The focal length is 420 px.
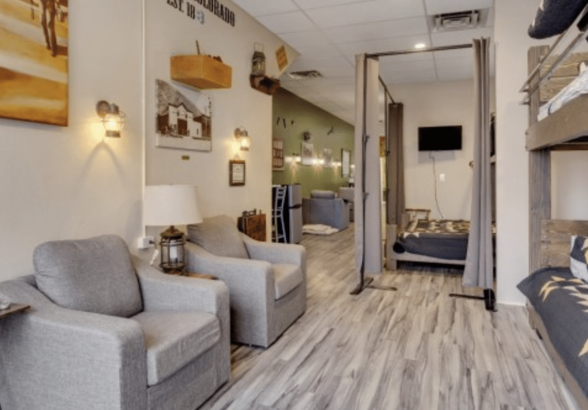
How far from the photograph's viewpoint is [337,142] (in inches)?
471

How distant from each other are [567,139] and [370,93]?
2.46 meters

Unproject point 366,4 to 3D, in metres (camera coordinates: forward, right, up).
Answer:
(4.05, 0.72, 2.00)

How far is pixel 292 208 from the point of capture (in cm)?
748

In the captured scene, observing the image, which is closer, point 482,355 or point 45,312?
point 45,312

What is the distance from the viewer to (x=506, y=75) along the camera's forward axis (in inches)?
157

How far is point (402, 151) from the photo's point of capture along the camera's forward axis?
7.08m

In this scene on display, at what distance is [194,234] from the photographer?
3424 mm

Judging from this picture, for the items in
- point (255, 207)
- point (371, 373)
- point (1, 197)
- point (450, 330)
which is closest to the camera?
point (1, 197)

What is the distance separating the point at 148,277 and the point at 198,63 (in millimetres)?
1646

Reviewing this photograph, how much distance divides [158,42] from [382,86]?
13.9 ft

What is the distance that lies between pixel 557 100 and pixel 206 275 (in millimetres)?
2573

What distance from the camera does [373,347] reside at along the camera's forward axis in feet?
10.3

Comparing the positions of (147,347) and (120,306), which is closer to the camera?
(147,347)

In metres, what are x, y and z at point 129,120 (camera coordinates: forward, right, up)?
(2.89, -1.16, 0.60)

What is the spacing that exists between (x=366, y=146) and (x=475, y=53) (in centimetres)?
138

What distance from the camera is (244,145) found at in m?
4.40

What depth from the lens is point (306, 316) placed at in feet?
12.4

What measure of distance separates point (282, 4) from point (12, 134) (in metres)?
2.89

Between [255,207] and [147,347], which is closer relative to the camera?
[147,347]

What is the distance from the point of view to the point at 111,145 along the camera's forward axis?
274 cm

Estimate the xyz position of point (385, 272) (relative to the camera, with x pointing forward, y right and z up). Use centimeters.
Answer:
(549, 118, -86)

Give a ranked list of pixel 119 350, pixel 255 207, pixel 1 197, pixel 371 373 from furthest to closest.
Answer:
pixel 255 207, pixel 371 373, pixel 1 197, pixel 119 350
